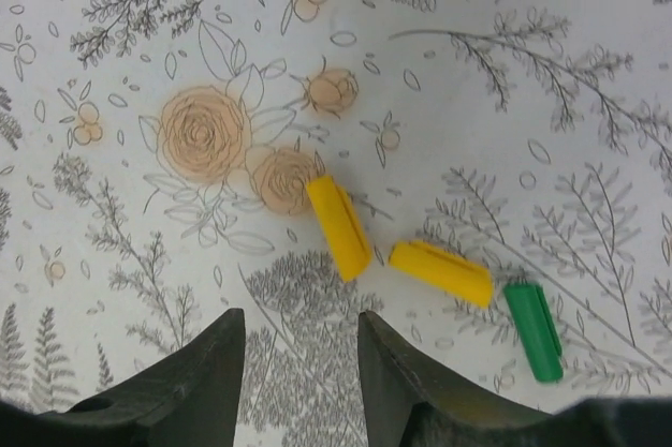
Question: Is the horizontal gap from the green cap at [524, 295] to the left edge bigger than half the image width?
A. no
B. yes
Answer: B

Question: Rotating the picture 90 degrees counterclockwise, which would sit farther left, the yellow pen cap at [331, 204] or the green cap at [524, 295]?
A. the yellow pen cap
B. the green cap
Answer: A

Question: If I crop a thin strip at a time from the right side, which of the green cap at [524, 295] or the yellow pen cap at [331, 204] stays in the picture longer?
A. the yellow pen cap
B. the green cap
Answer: A

